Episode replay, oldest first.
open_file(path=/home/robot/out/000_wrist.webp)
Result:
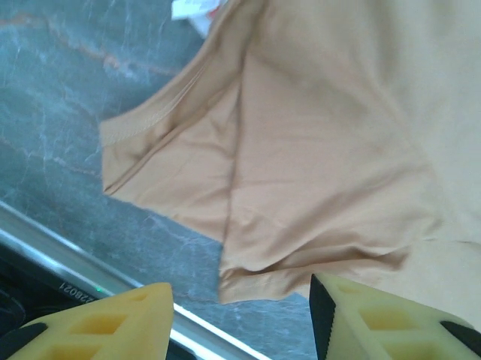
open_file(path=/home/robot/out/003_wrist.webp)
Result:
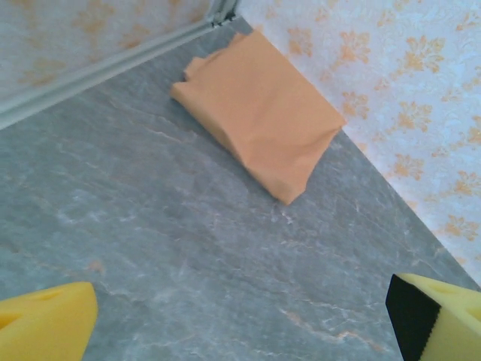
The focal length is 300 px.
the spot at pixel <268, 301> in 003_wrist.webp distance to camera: 36 centimetres
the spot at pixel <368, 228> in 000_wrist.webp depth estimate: 20 centimetres
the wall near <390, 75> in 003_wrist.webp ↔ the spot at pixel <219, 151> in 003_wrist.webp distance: 28 centimetres
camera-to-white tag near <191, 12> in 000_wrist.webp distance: 16 centimetres
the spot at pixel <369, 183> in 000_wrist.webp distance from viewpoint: 19 centimetres
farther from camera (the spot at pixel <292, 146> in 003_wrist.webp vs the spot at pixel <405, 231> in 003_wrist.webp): The spot at pixel <405, 231> in 003_wrist.webp
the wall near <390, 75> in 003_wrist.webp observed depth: 44 centimetres
